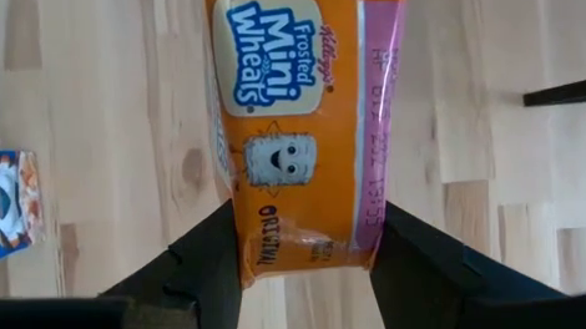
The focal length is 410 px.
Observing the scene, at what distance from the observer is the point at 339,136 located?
0.264 feet

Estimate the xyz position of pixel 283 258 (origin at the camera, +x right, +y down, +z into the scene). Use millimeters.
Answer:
(-2, 21, 91)

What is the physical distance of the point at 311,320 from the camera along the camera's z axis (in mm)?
334

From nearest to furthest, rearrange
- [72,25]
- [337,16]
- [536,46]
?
[337,16]
[72,25]
[536,46]

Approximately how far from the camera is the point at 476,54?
33.2 centimetres

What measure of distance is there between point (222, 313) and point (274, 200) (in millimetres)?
24

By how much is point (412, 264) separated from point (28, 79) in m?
0.344

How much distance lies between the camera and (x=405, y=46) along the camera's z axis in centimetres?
32.8

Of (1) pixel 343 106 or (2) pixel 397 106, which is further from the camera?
(2) pixel 397 106

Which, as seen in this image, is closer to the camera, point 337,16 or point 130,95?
point 337,16

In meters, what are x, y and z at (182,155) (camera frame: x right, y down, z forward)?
(-0.089, -0.008, 0.321)

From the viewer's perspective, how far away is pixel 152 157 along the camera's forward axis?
0.320 metres

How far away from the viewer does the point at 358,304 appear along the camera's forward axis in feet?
1.100

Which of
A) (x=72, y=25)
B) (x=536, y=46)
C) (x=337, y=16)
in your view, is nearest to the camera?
(x=337, y=16)

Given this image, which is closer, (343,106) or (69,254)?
(343,106)

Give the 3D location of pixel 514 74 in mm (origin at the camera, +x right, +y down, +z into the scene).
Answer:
(179, -74, 334)

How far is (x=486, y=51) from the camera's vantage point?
1.090 feet

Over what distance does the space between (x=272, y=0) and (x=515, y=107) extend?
321mm

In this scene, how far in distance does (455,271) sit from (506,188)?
0.308 metres

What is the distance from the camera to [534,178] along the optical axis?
0.339 m

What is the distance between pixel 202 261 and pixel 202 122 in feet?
0.861

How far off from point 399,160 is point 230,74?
27.6 centimetres

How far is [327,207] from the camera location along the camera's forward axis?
0.085 meters
